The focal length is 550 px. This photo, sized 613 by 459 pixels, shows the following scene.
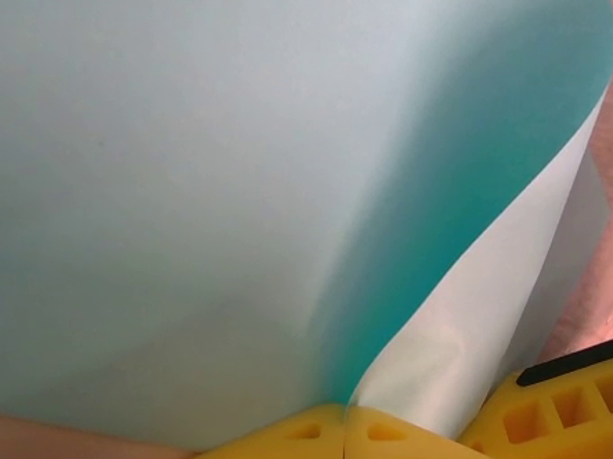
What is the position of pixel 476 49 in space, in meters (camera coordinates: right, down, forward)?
(0.028, -0.029, 0.087)

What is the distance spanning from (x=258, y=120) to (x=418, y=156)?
0.03 m

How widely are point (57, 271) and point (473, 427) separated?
0.10 meters

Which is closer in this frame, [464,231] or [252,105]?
[252,105]

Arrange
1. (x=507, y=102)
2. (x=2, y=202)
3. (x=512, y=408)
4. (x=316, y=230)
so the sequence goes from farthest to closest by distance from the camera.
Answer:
(x=512, y=408) > (x=507, y=102) > (x=316, y=230) > (x=2, y=202)

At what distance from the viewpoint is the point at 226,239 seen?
65 mm

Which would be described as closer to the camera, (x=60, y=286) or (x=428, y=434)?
(x=60, y=286)

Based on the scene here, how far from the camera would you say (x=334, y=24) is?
2.63 inches

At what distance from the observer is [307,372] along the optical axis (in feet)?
0.27

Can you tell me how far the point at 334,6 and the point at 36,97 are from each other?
1.40 inches

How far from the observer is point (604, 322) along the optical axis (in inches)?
7.82

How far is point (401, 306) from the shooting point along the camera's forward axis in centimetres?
9.3

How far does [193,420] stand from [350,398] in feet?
0.10

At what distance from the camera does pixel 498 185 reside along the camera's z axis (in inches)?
4.05

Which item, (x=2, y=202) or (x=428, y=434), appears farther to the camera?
(x=428, y=434)

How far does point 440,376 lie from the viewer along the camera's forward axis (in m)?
0.10

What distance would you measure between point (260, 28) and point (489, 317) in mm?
74

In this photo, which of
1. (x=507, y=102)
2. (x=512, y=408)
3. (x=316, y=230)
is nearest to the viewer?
(x=316, y=230)

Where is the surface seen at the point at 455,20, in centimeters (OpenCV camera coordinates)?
(2.3, -3.2, 8.2)

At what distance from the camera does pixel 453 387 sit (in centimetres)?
10.5

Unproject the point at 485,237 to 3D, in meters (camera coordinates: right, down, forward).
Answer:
(0.033, 0.001, 0.100)

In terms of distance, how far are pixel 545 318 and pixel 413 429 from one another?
0.09 meters

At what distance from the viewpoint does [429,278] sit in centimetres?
9.6
